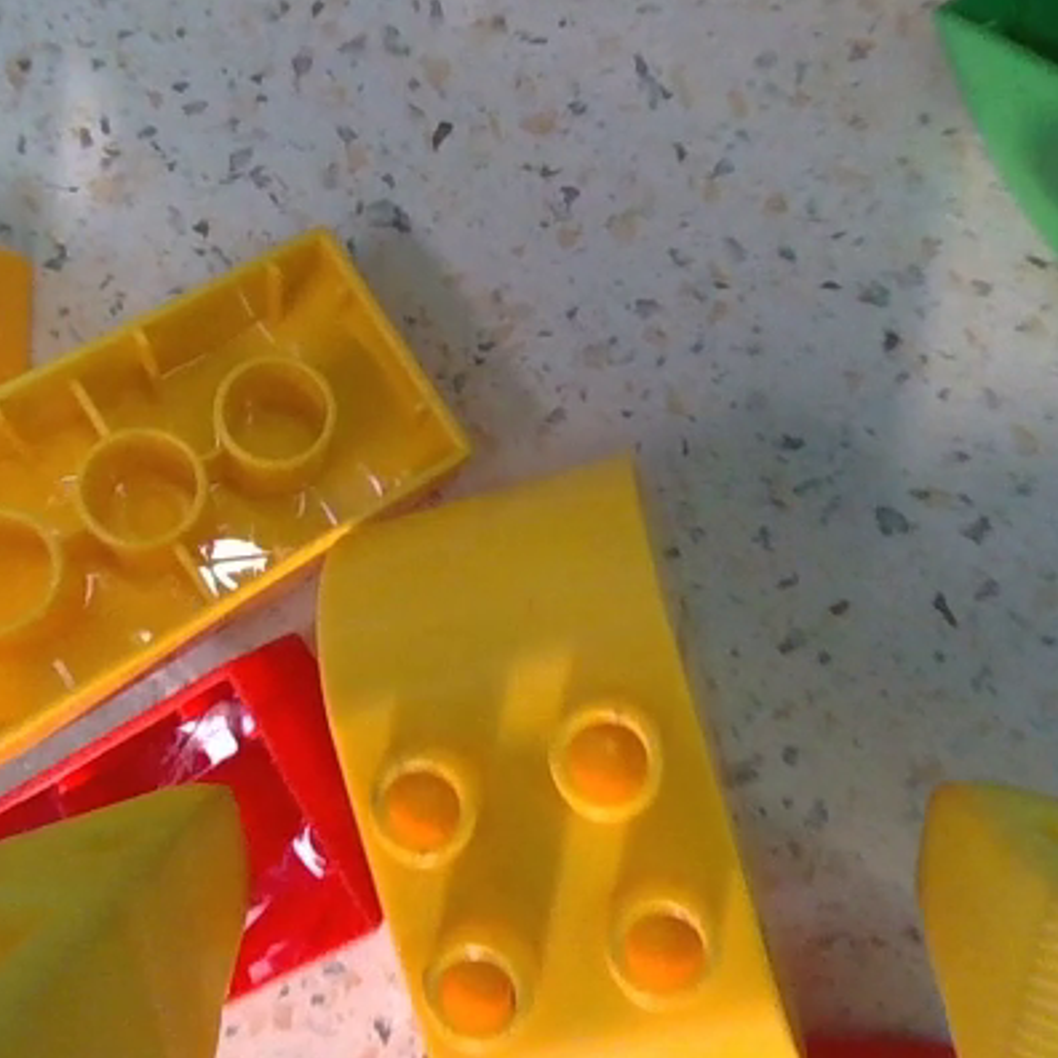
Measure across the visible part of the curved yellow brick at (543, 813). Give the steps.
Physical span ≈ 3.0 cm
Edge pixels: (371, 863), (712, 765)
Span in the image = sqrt((712 - 371)^2 + (863 - 765)^2) = 355 px
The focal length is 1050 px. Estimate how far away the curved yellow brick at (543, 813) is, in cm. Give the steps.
Distance from the camera = focal length * physical span / span in the image = 1050 * 3.0 / 355 = 8.9 cm
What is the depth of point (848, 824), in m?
0.124
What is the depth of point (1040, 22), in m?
0.109
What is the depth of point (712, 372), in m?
0.125
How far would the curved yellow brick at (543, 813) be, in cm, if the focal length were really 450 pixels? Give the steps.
Distance from the camera = focal length * physical span / span in the image = 450 * 3.0 / 355 = 3.8 cm
